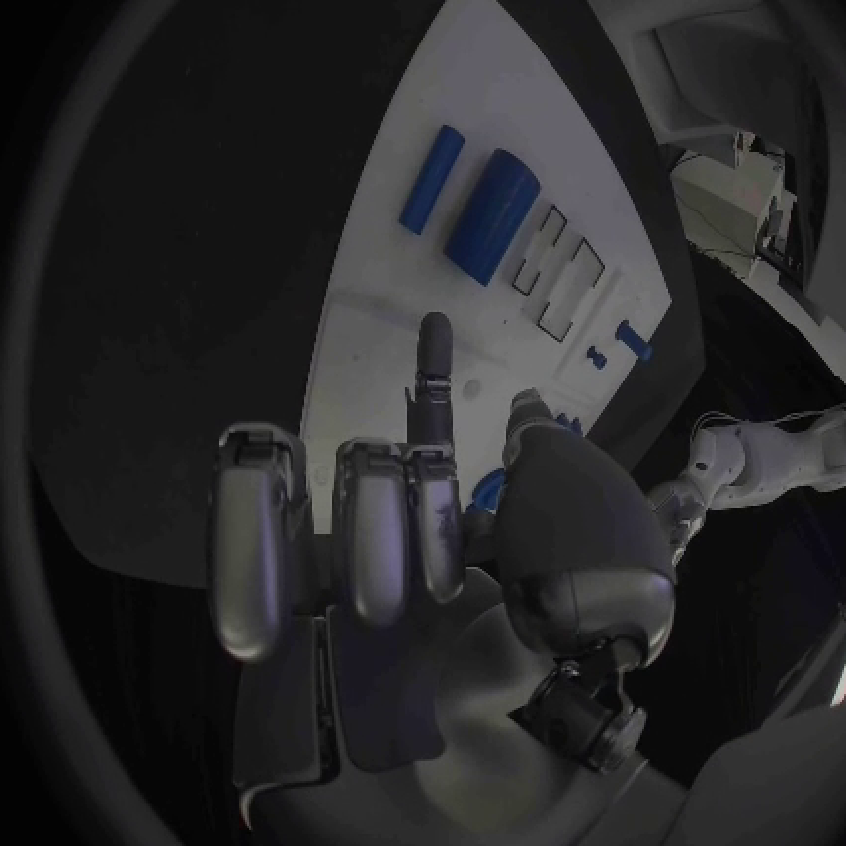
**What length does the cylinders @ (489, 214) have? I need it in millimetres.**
61 mm

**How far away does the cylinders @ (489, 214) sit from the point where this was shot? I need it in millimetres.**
133 mm

